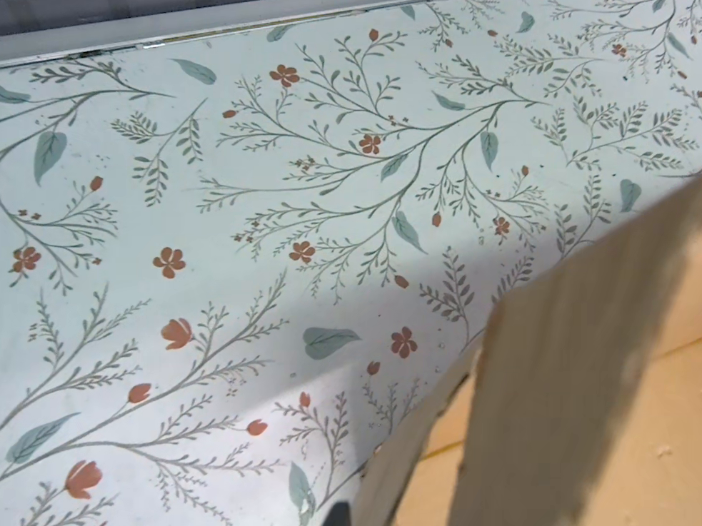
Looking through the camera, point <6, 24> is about 0.350 m away.
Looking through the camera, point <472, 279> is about 0.312 m away.
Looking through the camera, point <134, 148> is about 0.314 m away.
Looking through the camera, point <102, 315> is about 0.279 m away.
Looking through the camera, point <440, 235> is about 0.320 m away.
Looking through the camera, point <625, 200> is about 0.349 m away.
